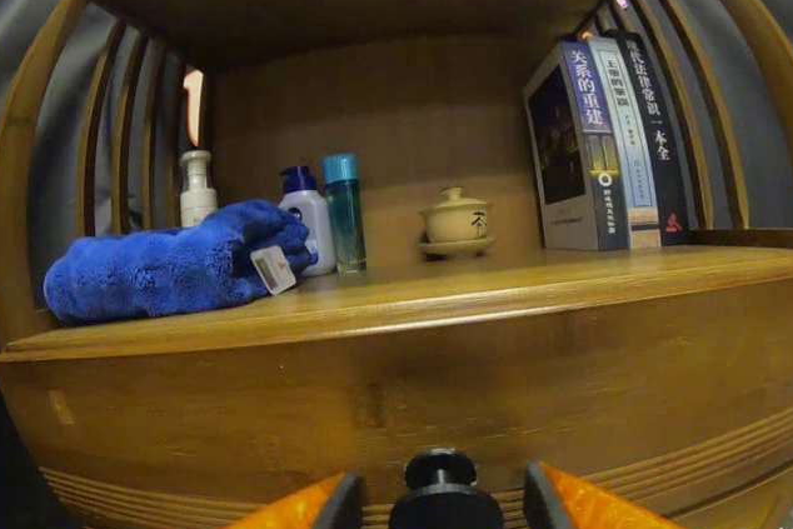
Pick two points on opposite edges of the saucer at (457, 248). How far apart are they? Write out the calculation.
Physical span ≈ 7.4 cm
Opposite edges: (423, 250), (491, 245)
Span in the image = √((491 - 423)² + (250 - 245)²) = 68 px
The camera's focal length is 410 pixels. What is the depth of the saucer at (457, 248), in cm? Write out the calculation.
Depth = focal length · physical span / span in the image = 410 · 7.4 / 68 = 44.6 cm
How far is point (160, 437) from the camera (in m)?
0.17
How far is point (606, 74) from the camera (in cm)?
30.7
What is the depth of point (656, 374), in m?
0.17
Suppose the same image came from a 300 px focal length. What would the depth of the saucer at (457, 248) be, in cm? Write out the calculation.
Depth = focal length · physical span / span in the image = 300 · 7.4 / 68 = 32.6 cm
